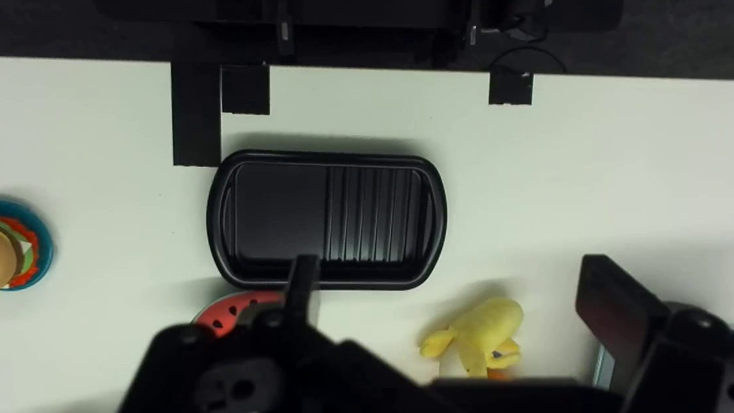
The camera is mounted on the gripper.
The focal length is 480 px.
> Does the gap between the lens and the black pan at (324,218) exceed 320 millimetres? Answer yes or no.
Yes
> Estimate how far from the lens point (464,313) is. Answer in mm.
597 millimetres
> How far from the camera would you say point (372,310) is? Answer in mm.
580 millimetres
> Which would the camera see as farther away: point (208,206) or point (130,29)?
Point (130,29)
> From where this photo was taken, how far away is point (239,182)? Answer in mm.
521 millimetres
> How far does point (401,324) lie from the point of view of this shot? Answer in mm.
589 millimetres
